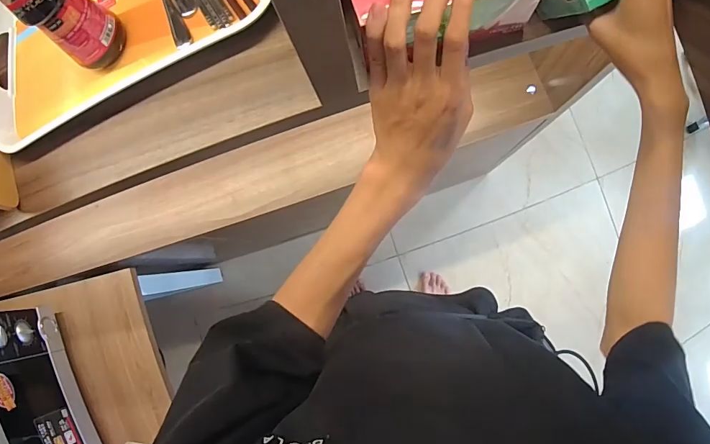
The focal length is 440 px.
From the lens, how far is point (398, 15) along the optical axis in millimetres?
270

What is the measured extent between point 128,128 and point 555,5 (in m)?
0.401

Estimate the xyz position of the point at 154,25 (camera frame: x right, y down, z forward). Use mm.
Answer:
(-204, -183, 371)

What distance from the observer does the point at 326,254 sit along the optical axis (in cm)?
38.4

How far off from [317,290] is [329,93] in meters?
0.169

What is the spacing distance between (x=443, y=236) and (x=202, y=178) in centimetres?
91.5

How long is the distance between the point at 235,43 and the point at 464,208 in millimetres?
1262

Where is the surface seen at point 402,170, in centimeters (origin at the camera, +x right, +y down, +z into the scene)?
(3.7, -4.1, 34.7)

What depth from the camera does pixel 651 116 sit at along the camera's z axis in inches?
10.99

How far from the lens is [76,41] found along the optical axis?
1.015ft

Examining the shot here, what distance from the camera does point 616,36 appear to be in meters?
0.270

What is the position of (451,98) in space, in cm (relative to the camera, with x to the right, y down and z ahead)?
(6.9, -8.7, 30.1)

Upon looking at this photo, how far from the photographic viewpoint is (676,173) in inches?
11.64

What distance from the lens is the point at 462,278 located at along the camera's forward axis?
152.5 cm

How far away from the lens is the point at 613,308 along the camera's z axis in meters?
0.364

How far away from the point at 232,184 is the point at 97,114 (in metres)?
0.436

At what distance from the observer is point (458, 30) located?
0.272 meters
